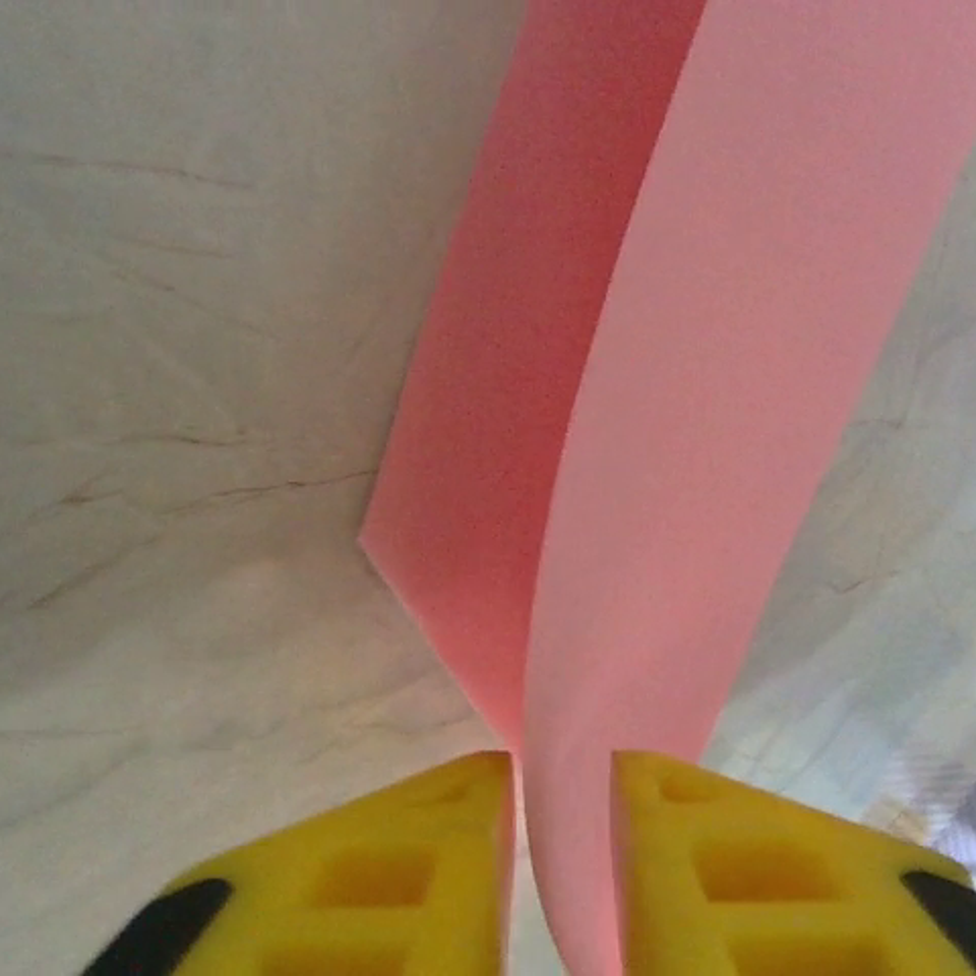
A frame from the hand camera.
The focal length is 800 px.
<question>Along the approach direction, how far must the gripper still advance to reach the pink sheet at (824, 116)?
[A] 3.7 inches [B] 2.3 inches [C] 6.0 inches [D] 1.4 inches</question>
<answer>B</answer>
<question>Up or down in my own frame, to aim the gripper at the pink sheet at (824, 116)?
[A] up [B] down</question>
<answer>A</answer>
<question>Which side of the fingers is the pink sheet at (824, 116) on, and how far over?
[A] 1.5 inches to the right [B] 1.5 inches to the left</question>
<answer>A</answer>
